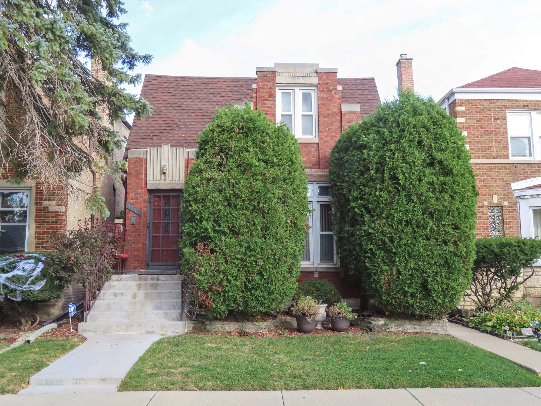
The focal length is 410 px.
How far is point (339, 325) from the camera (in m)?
8.109
